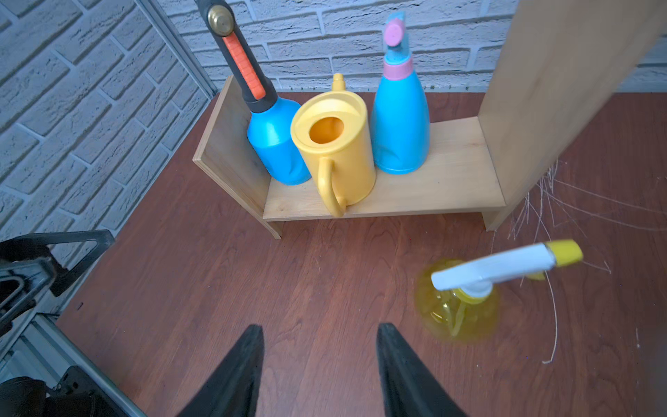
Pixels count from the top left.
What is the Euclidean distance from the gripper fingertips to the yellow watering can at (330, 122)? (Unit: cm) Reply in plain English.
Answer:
The yellow watering can at (330, 122) lies roughly 24.2 centimeters from the fingertips.
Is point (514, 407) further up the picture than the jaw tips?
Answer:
No.
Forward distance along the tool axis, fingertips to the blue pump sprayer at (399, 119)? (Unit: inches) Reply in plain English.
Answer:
The fingertips would draw even with the blue pump sprayer at (399, 119) after a forward move of 9.2 inches.
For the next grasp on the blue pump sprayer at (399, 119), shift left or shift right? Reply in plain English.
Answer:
The blue pump sprayer at (399, 119) is positioned to the gripper's right.
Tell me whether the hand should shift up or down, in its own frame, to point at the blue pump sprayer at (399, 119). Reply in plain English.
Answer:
To aim directly at the blue pump sprayer at (399, 119), the end effector must shift, in its own frame, up.
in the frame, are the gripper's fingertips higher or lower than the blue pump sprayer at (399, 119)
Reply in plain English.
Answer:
In the frame, the gripper's fingertips appear lower than the blue pump sprayer at (399, 119).
